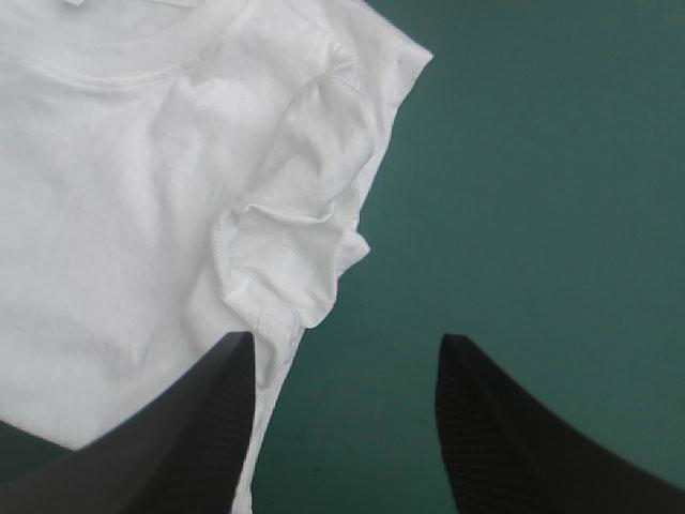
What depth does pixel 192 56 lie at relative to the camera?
0.988 ft

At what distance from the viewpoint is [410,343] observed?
0.319 m

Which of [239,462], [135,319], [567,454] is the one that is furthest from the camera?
[135,319]

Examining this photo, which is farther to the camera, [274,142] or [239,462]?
[274,142]

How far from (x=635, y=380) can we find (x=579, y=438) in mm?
304

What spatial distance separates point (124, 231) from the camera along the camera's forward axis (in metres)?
0.297

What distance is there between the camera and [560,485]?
0.066 meters

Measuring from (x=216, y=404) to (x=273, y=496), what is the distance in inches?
9.77

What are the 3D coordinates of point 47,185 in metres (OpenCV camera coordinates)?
(-0.161, -0.025, 0.292)

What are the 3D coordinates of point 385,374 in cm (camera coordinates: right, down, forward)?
(2.7, 8.5, 31.6)

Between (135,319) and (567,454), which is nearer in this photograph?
(567,454)

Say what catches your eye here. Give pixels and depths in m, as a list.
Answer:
- T-shirt [290, 246]: 0.298 m

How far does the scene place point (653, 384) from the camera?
339 mm

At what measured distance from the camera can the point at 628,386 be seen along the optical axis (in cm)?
33.6

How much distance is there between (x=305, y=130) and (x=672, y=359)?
0.897 ft

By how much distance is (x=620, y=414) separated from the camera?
0.335 metres

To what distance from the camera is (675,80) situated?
34.5 cm

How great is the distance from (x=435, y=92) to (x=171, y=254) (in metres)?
0.183
